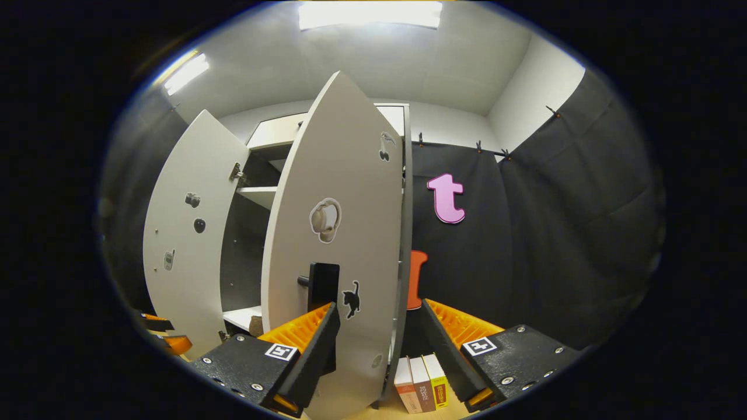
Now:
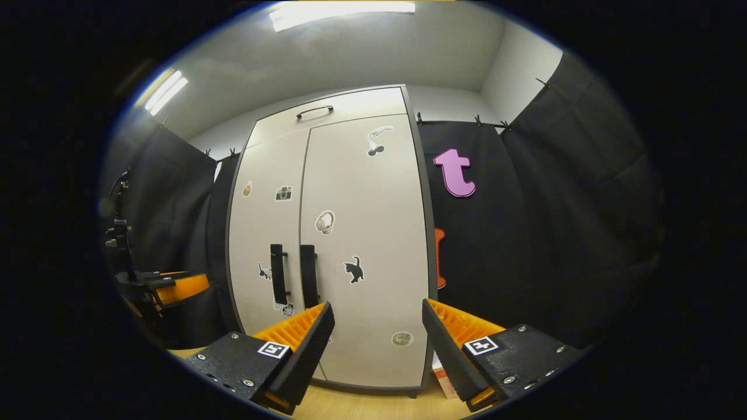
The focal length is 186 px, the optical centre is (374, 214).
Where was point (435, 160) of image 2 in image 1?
[429, 183]
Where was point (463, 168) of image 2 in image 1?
[455, 194]
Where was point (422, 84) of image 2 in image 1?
[429, 103]
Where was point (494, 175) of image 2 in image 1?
[485, 204]
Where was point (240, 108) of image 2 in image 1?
[251, 105]
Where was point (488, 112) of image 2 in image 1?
[490, 139]
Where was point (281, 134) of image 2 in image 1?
[278, 137]
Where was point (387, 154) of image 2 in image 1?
hidden
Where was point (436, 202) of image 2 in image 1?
[420, 224]
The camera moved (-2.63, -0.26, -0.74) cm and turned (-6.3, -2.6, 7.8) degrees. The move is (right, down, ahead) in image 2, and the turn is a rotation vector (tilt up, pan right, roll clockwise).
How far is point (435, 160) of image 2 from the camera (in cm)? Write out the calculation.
Match in image 1: (429, 183)
Lens distortion: too large to triangulate
Estimated depth ≈ 76.9 cm
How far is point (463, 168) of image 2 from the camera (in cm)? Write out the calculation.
Match in image 1: (455, 194)
Lens distortion: too large to triangulate
Estimated depth ≈ 74.7 cm
